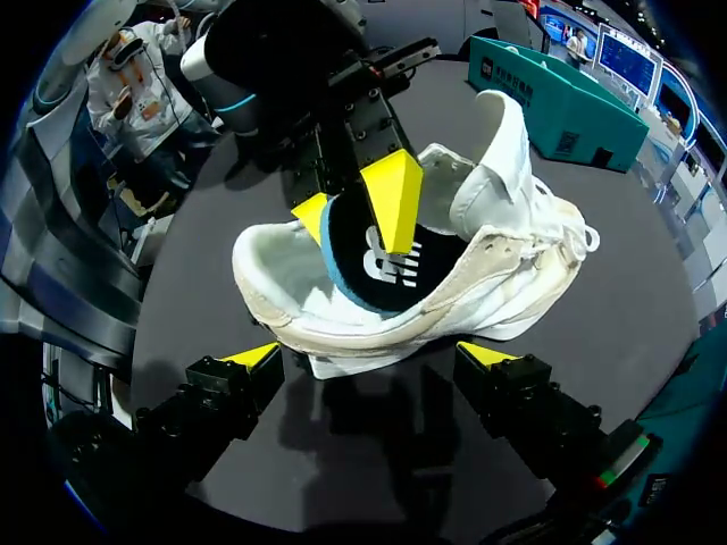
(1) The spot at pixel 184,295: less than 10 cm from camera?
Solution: No.
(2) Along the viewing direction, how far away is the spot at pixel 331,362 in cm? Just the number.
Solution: 16
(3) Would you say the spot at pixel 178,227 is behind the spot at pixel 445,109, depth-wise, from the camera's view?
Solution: No.
